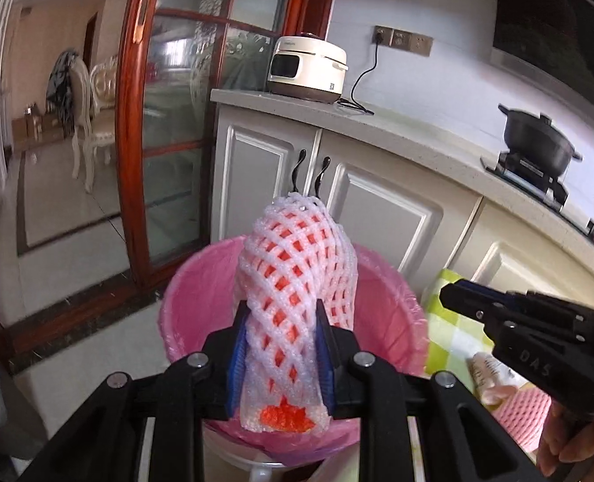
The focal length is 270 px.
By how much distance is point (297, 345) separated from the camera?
0.098m

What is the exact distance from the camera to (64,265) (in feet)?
3.221

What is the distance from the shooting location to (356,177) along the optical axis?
590 mm

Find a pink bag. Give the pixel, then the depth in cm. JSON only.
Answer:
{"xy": [195, 292], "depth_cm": 26.4}

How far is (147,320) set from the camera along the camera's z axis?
907 mm

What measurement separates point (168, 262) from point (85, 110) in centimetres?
135.3

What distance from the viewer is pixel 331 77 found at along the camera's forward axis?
0.794m

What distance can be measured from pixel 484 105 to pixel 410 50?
1.191ft

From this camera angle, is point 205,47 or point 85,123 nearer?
point 205,47

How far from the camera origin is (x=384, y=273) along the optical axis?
0.967 feet

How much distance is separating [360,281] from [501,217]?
0.349 m

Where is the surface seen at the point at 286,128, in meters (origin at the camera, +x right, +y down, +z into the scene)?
(-0.023, -0.283, 0.641)

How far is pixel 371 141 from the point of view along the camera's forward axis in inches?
20.00

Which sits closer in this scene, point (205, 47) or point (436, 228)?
point (436, 228)

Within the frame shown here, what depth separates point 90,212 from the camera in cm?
139.7

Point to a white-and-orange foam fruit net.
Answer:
[296, 270]

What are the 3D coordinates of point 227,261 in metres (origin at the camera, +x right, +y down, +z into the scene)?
(-0.079, 0.024, 0.303)

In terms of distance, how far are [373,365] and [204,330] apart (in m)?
0.260

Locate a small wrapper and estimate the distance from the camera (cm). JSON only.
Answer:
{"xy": [490, 371], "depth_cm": 24.3}

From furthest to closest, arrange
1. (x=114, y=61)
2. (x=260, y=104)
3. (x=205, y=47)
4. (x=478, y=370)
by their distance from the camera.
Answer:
(x=114, y=61) > (x=205, y=47) > (x=260, y=104) > (x=478, y=370)

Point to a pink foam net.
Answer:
(520, 424)
